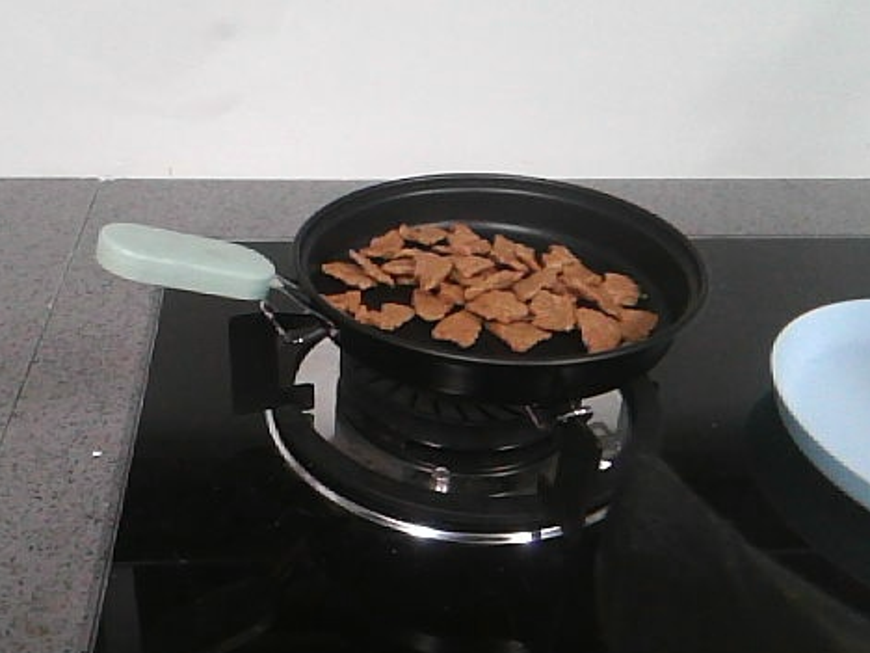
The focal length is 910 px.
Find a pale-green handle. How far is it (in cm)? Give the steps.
Position in the image: (144, 253)
Endpoints: (97, 245), (274, 278)
Span in the image = √((274 − 97)² + (278 − 245)²) = 180 px
Real span ≈ 6.4 cm
Distance = focal length × real span / span in the image = 910 × 6.4 / 180 = 32.4 cm
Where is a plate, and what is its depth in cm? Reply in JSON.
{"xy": [841, 354], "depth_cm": 44.0}
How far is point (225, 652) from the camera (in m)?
0.32
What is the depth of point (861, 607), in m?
0.33
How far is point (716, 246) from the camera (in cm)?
57.3
